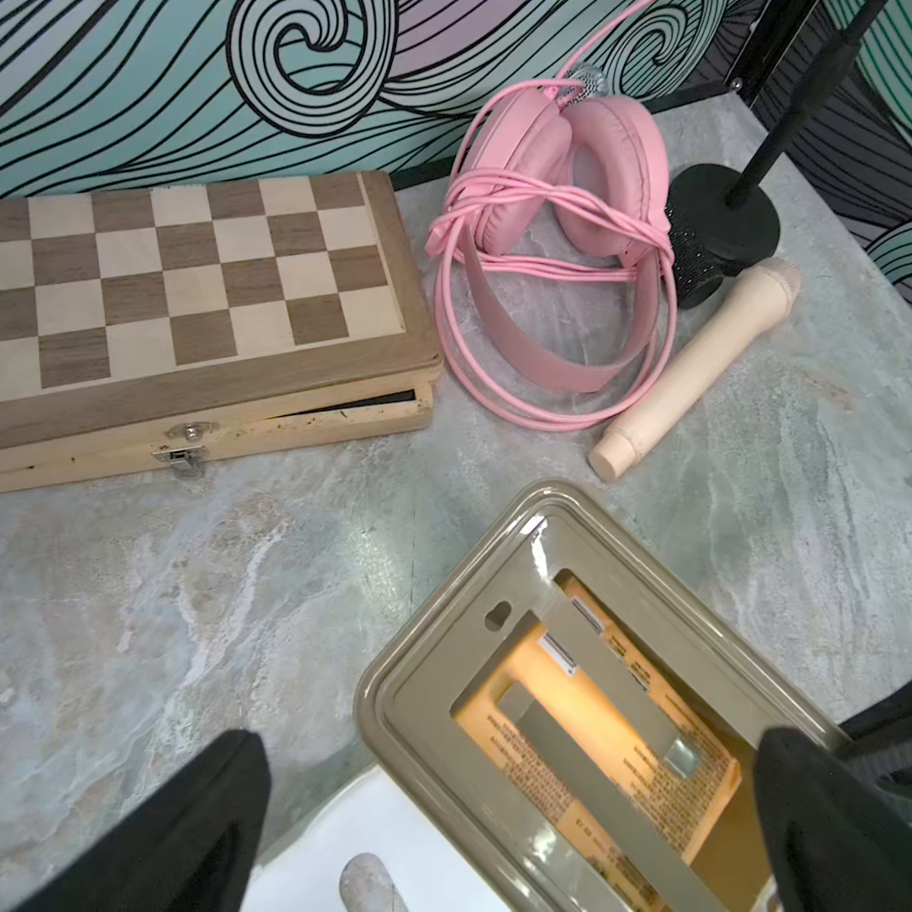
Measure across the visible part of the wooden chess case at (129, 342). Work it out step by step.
Actual size ≈ 15.3 cm
Edge pixels: (116, 191), (140, 470)
Size in the image = √((140 - 116)² + (470 - 191)²) = 280 px
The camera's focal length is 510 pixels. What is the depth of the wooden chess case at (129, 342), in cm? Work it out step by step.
Depth = focal length · actual size / size in the image = 510 · 15.3 / 280 = 27.9 cm
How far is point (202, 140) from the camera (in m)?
0.338
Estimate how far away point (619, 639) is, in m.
0.191
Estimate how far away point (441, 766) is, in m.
0.174
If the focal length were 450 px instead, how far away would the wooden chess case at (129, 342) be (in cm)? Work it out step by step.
Depth = focal length · actual size / size in the image = 450 · 15.3 / 280 = 24.6 cm
